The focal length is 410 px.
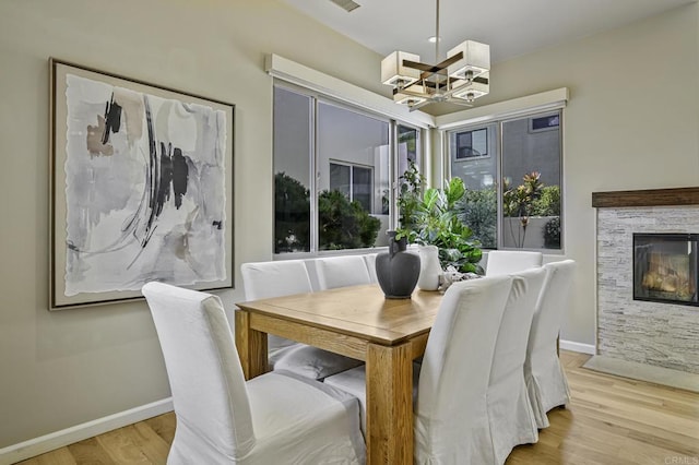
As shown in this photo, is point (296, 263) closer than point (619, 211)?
Yes

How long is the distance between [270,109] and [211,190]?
35.0 inches

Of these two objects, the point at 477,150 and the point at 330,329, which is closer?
the point at 330,329

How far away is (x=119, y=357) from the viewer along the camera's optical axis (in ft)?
8.16

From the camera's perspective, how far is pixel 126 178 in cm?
247

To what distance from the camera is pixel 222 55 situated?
9.82 ft

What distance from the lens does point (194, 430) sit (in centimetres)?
154

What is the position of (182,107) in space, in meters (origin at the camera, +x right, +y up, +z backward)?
(-1.11, 0.84, -2.74)

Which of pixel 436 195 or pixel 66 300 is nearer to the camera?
pixel 66 300

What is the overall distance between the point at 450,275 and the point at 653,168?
91.4 inches

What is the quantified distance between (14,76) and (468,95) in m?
2.56

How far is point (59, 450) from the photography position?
2195 mm

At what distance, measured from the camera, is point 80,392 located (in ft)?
7.60

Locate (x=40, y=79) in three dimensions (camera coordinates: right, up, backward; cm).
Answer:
(-164, 82, -218)

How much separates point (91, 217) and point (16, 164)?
1.39ft

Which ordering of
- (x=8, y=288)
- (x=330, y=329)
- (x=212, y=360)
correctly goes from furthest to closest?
(x=8, y=288) > (x=330, y=329) > (x=212, y=360)

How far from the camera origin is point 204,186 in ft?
9.37

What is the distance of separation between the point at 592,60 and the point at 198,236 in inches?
155

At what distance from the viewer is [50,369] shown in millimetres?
2217

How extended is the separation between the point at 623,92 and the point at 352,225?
2.81 meters

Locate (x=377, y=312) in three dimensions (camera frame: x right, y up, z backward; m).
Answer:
(0.14, -0.39, -2.01)

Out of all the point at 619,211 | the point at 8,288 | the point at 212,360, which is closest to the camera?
the point at 212,360

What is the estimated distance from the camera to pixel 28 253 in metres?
2.15
